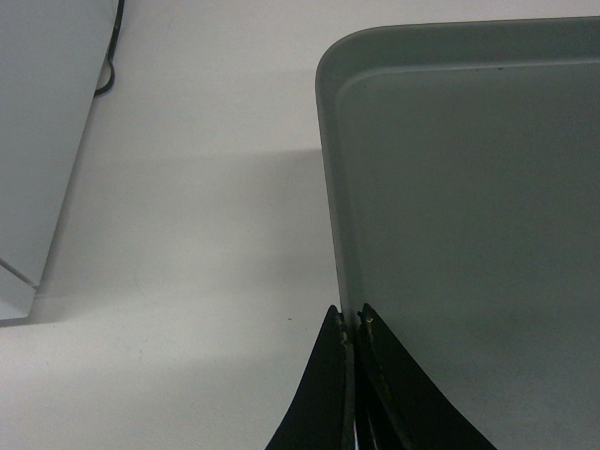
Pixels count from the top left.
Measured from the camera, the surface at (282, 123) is 27.5 centimeters away.
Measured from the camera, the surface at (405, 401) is 6.8 centimeters away.
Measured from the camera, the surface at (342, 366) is 7.6 centimeters away.
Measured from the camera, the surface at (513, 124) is 15.2 centimeters away.
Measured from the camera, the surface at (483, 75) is 16.7 centimeters away.
